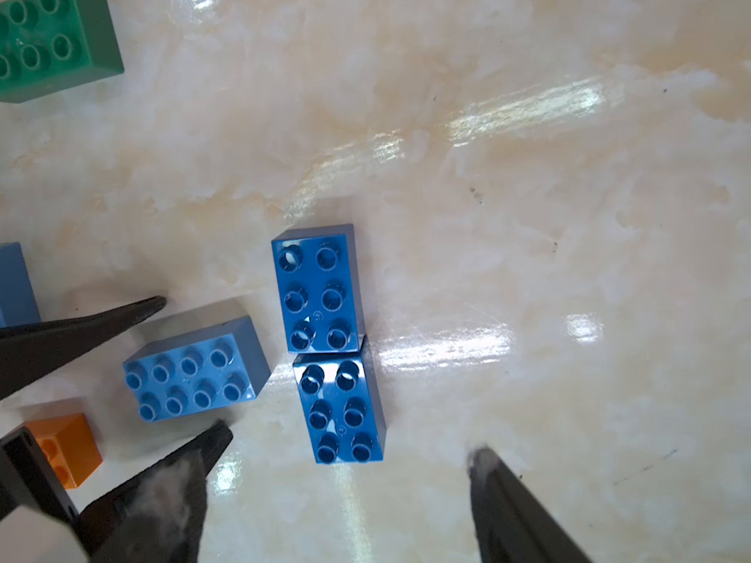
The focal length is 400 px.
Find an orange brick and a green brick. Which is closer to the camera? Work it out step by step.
Orange brick: pixel (65, 440), depth ≈ 22.1 cm
Green brick: pixel (37, 45), depth ≈ 16.9 cm
Compare the depths: 16.9 < 22.1
Closer: green brick
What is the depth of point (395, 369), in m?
0.188
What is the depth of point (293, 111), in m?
0.173
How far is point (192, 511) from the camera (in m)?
0.089
